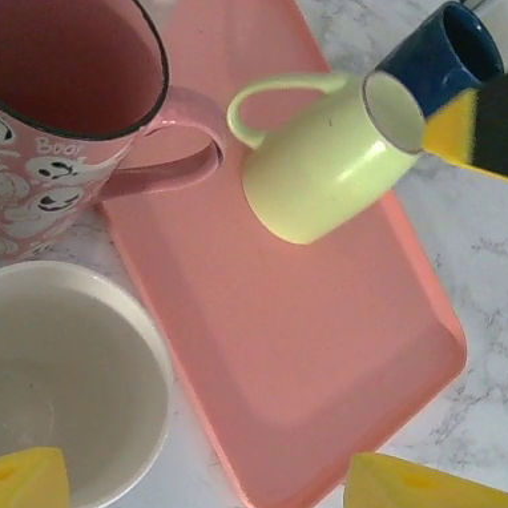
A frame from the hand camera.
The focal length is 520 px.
Say the depth of the white mug @ (43, 357). Tell me briefly.
Answer:
23.2 cm from the camera.
State whether the white mug @ (43, 357) appears left or right of the gripper. Tell me briefly.
Answer:
That's left.
How far forward is the pink tray @ (309, 350), measured from the fingertips along where the gripper points? Tell me briefly.
Answer:
Something like 23.2 cm.
